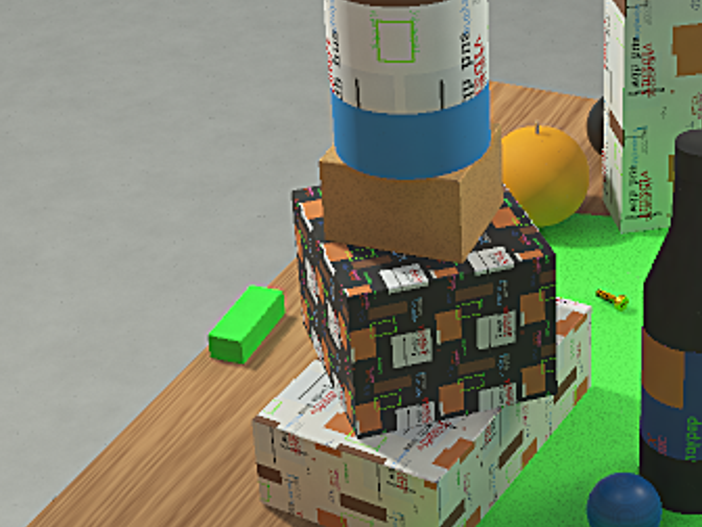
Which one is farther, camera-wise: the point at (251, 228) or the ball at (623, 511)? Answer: the point at (251, 228)
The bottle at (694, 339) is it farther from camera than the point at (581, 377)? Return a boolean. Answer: false
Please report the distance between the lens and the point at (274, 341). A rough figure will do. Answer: 122 cm
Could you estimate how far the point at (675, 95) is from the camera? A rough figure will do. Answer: 125 cm
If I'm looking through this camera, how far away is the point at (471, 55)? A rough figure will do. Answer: 94 cm
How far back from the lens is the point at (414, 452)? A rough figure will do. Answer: 101 cm
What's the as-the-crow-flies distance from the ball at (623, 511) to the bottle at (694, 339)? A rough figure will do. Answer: 10 cm
